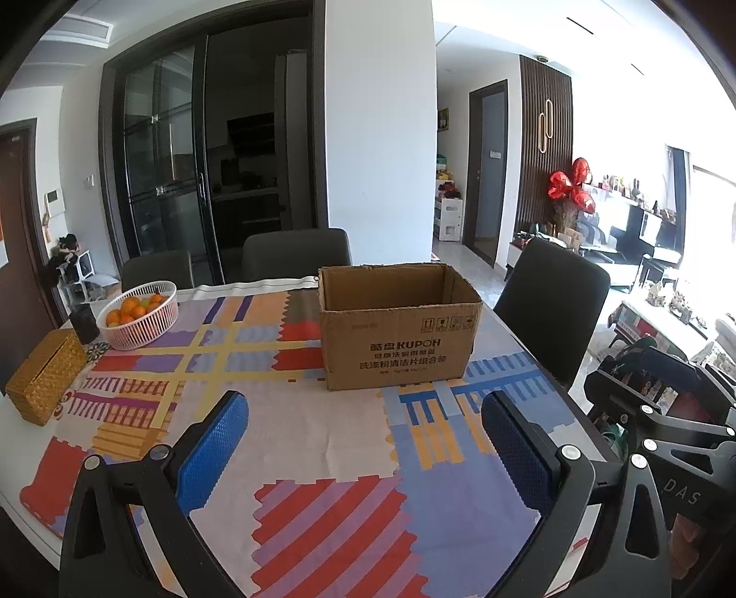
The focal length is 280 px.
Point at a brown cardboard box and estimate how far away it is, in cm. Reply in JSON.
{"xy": [394, 324], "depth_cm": 38.2}
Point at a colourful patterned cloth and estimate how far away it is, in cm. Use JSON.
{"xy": [374, 491], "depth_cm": 29.4}
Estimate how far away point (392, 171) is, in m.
1.40
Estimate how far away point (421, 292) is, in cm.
52.6
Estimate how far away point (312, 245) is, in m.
0.93
